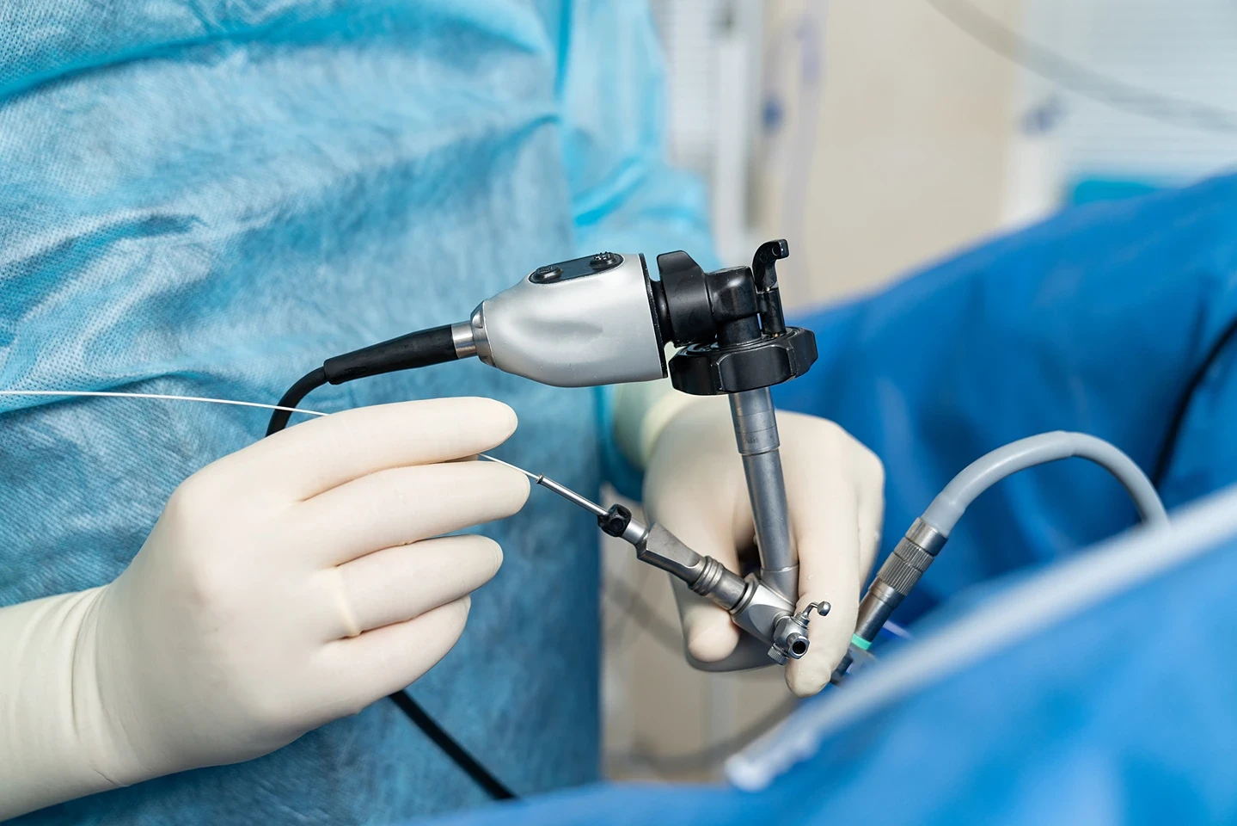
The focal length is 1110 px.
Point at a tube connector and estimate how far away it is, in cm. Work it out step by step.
Location: (892, 586)
Edges: (831, 680), (930, 525)
Apparent size = sqrt((930 - 831)^2 + (680 - 525)^2) = 184 px
Actual size ≈ 5.4 cm
Depth = focal length * actual size / apparent size = 1110 * 5.4 / 184 = 32.6 cm
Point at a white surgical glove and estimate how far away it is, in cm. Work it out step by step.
Location: (725, 514)
Edges: (633, 385), (856, 616)
Apparent size = sqrt((856 - 633)^2 + (616 - 385)^2) = 321 px
Actual size ≈ 10.3 cm
Depth = focal length * actual size / apparent size = 1110 * 10.3 / 321 = 35.6 cm
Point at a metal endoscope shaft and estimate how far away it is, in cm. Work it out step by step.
Location: (765, 487)
Edges: (747, 391), (786, 598)
Apparent size = sqrt((786 - 747)^2 + (598 - 391)^2) = 211 px
Actual size ≈ 5.8 cm
Depth = focal length * actual size / apparent size = 1110 * 5.8 / 211 = 30.5 cm
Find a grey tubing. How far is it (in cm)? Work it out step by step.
Location: (1031, 457)
Edges: (933, 499), (1138, 467)
Apparent size = sqrt((1138 - 933)^2 + (499 - 467)^2) = 207 px
Actual size ≈ 6.0 cm
Depth = focal length * actual size / apparent size = 1110 * 6.0 / 207 = 32.2 cm
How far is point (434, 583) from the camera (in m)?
0.300
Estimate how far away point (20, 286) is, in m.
0.292
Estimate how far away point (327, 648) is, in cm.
29.0
